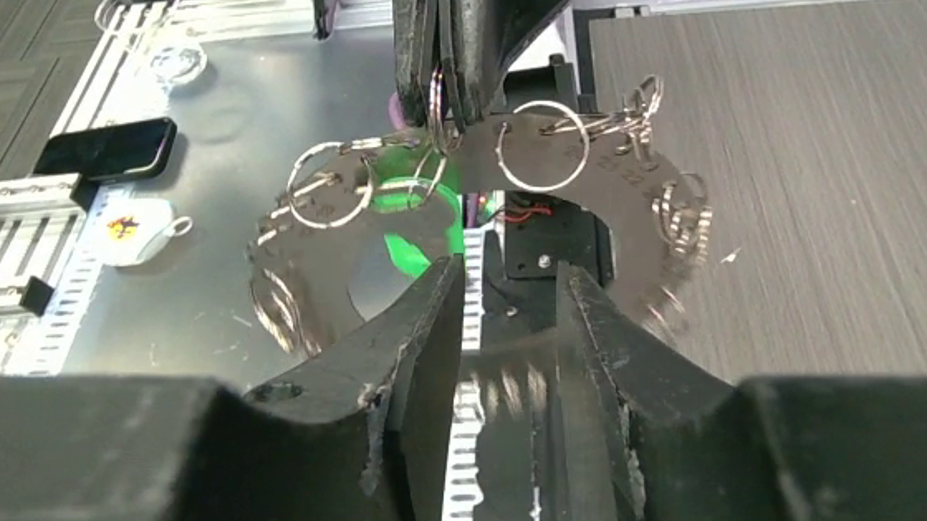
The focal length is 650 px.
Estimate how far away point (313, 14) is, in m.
0.777
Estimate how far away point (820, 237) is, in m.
0.553
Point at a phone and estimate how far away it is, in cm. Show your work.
Position in the image: (131, 151)
Endpoints: (36, 167), (173, 144)
Apparent span = √((173 - 36)² + (167 - 144)²) = 139 px
Physical span ≈ 14.3 cm
Distance = focal length · physical span / apparent span = 650 · 14.3 / 139 = 66.9 cm
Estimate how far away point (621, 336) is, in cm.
9.8
